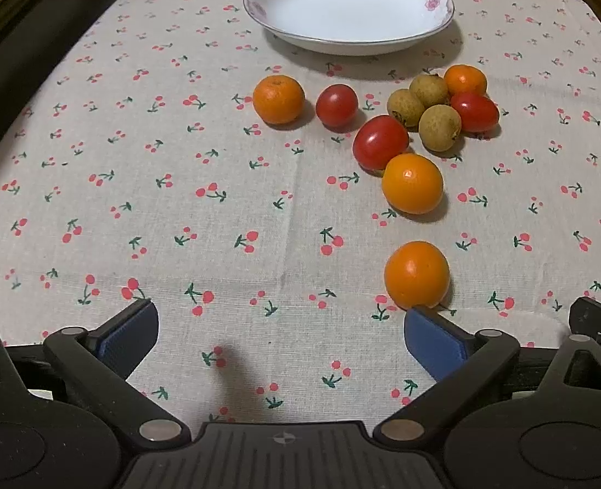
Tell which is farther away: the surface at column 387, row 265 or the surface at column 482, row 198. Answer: Comparing the surface at column 482, row 198 and the surface at column 387, row 265, the more distant object is the surface at column 482, row 198.
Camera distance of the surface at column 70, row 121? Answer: The distance from the camera to the surface at column 70, row 121 is 28.5cm.
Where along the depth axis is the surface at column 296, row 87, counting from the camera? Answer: From where the picture was taken, the surface at column 296, row 87 is about 25.8cm away.
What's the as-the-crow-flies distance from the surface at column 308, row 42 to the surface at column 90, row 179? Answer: The distance of the surface at column 308, row 42 from the surface at column 90, row 179 is about 18.4cm.
